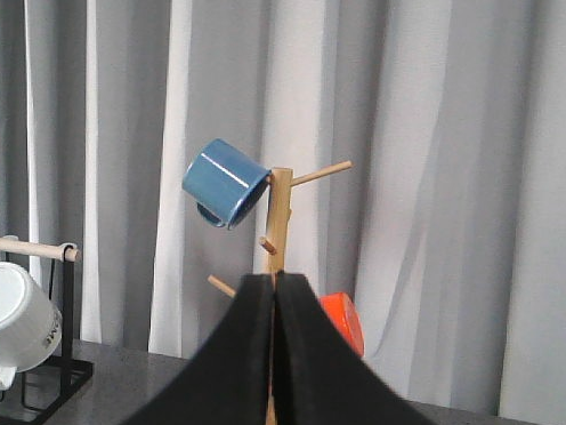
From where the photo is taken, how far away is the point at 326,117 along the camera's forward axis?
0.657 meters

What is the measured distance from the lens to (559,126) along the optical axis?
1.979 ft

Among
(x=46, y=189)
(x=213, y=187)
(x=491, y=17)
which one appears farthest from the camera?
(x=46, y=189)

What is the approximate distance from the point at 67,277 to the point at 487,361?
1.646 feet

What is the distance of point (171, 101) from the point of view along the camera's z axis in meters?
0.685

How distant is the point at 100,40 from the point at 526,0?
0.500 metres

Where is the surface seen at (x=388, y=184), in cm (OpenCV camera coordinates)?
(12.3, -3.3, 65.8)

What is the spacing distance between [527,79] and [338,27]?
0.217 m

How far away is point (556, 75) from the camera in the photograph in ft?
1.957

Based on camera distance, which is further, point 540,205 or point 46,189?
point 46,189

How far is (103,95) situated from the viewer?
0.712 m

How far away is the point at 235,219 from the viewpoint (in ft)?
1.851

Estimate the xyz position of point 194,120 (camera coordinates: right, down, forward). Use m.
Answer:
(-0.109, -0.114, 0.687)

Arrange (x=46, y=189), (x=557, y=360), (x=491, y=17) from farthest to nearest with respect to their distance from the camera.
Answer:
(x=46, y=189), (x=557, y=360), (x=491, y=17)

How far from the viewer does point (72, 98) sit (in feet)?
2.495

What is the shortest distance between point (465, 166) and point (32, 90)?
0.555 metres

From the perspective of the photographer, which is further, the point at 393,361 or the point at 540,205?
the point at 393,361

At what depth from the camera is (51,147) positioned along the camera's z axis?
2.520 ft

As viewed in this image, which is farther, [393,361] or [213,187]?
[393,361]

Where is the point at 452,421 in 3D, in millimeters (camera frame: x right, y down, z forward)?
(196, 240, 676)

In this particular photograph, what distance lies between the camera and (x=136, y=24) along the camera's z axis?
28.00 inches

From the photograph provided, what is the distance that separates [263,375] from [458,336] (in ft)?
2.161

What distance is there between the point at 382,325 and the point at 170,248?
283 mm
